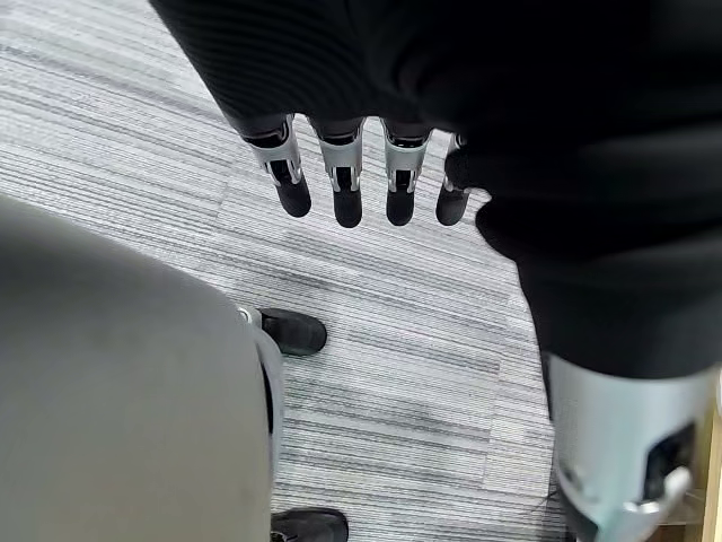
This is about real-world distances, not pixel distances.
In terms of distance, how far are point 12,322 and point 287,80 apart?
0.314ft

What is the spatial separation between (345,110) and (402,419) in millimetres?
540

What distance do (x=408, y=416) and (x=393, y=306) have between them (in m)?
0.18

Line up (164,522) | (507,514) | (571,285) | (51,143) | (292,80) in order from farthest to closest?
(507,514) > (51,143) > (164,522) > (292,80) > (571,285)

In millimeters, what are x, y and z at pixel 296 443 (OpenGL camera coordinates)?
(-107, -223, -521)

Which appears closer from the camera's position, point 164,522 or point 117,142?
point 164,522

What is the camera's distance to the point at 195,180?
0.53 meters

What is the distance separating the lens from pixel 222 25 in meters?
0.07

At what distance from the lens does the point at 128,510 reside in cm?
11.3

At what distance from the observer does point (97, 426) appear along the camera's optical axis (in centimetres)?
10.8

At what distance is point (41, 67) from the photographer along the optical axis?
1.611 feet

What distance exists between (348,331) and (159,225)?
31.4cm

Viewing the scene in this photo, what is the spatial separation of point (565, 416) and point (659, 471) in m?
0.02

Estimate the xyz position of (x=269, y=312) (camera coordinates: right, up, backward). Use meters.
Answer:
(-0.145, -0.030, -0.515)

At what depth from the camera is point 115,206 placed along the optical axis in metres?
0.50

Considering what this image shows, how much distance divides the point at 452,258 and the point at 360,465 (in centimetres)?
36.9

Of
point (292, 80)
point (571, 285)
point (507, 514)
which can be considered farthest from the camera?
point (507, 514)

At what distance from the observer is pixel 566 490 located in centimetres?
8.1

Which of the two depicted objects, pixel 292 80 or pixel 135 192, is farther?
pixel 135 192

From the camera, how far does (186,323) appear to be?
15.4cm

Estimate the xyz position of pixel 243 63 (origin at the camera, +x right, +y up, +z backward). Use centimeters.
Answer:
(-2.7, 4.8, -7.5)

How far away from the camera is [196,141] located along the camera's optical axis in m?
0.53

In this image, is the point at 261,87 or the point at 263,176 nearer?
the point at 261,87
